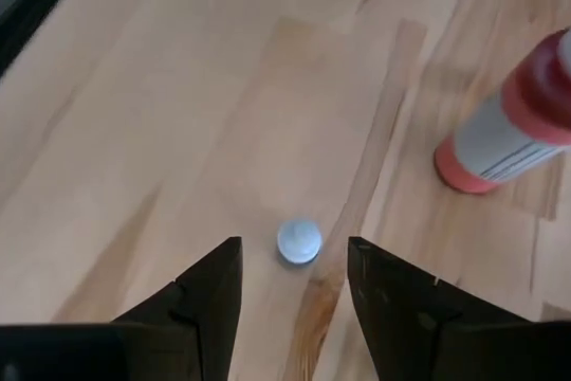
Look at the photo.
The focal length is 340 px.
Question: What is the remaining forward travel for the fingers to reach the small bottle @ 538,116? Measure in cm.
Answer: ~1.8 cm

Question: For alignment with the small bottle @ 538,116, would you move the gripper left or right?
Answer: Right

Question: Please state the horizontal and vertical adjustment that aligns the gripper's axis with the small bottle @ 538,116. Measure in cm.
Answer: 8.0 cm to the right; 3.9 cm up

